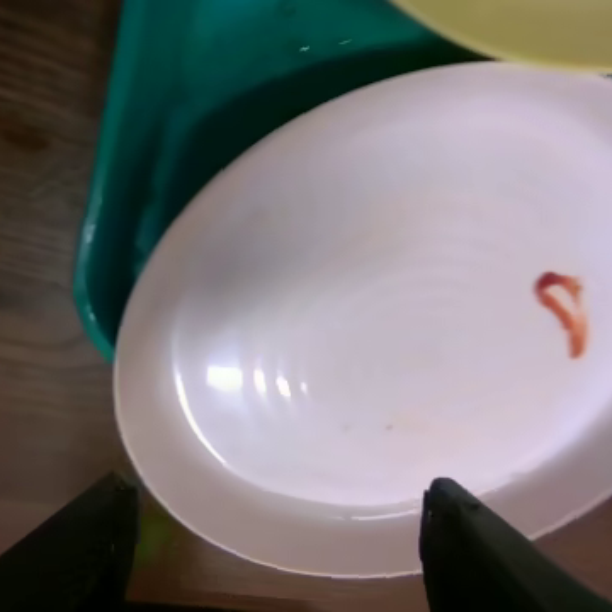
### For the hand to aim right at the pale yellow-green plate near <577, 34>, up or down according to its camera?
up

### Checking alignment with the tray near <230, 65>: does the arm go left or right?
left

### vertical offset of the tray near <230, 65> from the tool axis in the end effector's frame?
up by 66 mm

### How far is the pale yellow-green plate near <577, 34> displaced sideways from the gripper fingers?
right by 65 mm

### How far does the hand have to reach forward to get level with the pale yellow-green plate near <577, 34>?
62 mm

